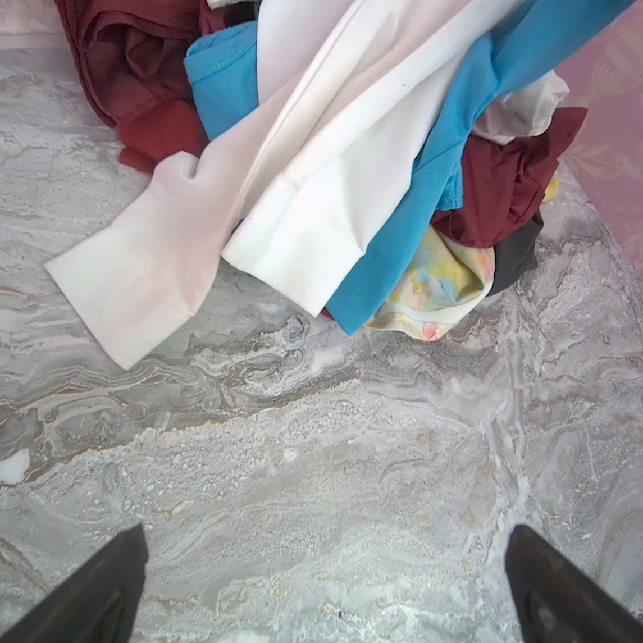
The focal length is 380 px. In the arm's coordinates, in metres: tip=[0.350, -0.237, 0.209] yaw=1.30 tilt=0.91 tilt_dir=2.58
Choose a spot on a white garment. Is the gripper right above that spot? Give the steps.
White garment: at (515, 115)
Where the gripper would land: (225, 517)
Offset right in the image ≈ 0.184 m
Offset up in the image ≈ 0.275 m
Image right, in the arm's axes = (cos(yaw), sin(yaw)) = (cos(1.30), sin(1.30)) = (0.267, 0.964)
Image up, in the arm's axes = (-sin(yaw), cos(yaw)) = (-0.964, 0.267)
Move = offset right · image right + offset up · image up = 0.184 · (0.267, 0.964) + 0.275 · (-0.964, 0.267) = (-0.216, 0.251) m
Target = tip + move = (0.350, -0.237) + (-0.216, 0.251) = (0.134, 0.014) m
Distance to move = √((-0.216)² + 0.251²) = 0.331 m
Lined up (within 0.02 m)? 0.331 ≥ 0.02, so no
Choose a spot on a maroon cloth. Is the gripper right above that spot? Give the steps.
Maroon cloth: at (507, 174)
Where the gripper would land: (225, 517)
Offset right in the image ≈ 0.249 m
Offset up in the image ≈ 0.300 m
Image right, in the arm's axes = (cos(yaw), sin(yaw)) = (cos(1.30), sin(1.30)) = (0.267, 0.964)
Image up, in the arm's axes = (-sin(yaw), cos(yaw)) = (-0.964, 0.267)
Move = offset right · image right + offset up · image up = 0.249 · (0.267, 0.964) + 0.300 · (-0.964, 0.267) = (-0.223, 0.320) m
Target = tip + move = (0.350, -0.237) + (-0.223, 0.320) = (0.127, 0.083) m
Distance to move = √((-0.223)² + 0.320²) = 0.390 m
Lined up (within 0.02 m)? 0.390 ≥ 0.02, so no
